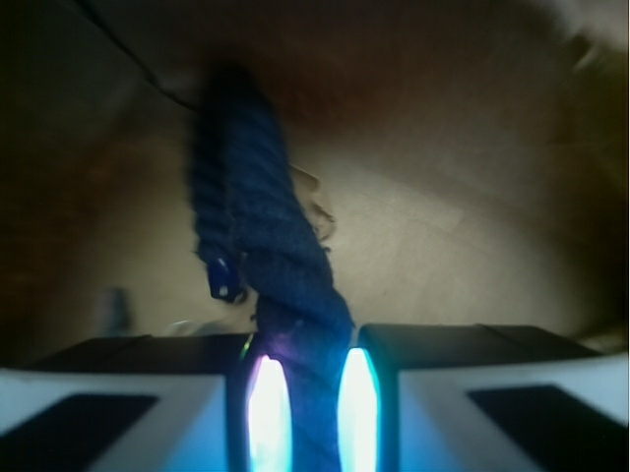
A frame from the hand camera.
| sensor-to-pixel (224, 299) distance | 13.8 cm. |
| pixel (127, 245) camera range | 14.5 cm. |
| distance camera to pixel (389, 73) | 10.4 cm. |
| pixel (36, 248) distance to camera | 13.3 cm. |
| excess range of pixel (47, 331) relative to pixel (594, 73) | 7.7 cm. |
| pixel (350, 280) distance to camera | 13.8 cm. |
